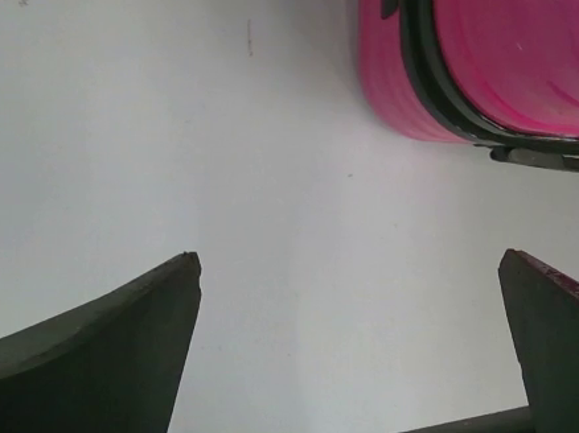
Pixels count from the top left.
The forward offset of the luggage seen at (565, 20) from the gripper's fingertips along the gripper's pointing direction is 10.6 cm.
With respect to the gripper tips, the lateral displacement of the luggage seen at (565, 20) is 8.2 cm right.
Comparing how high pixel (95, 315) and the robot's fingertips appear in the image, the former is lower.
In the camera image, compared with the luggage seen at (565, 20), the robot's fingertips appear lower.
